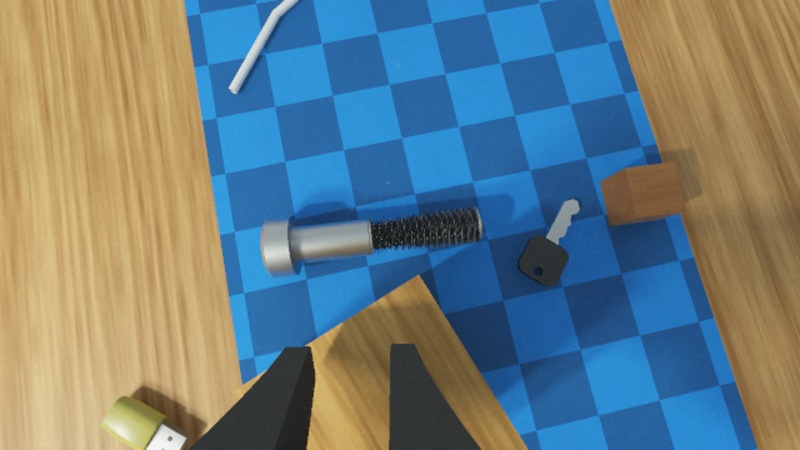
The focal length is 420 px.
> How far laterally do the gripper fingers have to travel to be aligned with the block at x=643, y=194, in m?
right: 0.114 metres
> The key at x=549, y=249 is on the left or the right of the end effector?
right
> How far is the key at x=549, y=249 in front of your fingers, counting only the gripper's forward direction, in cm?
approx. 7.6 centimetres
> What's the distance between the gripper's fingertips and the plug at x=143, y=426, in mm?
approx. 113 millimetres
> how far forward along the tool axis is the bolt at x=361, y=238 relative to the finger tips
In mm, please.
approx. 65 millimetres
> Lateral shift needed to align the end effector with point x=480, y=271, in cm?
right: 5.0 centimetres
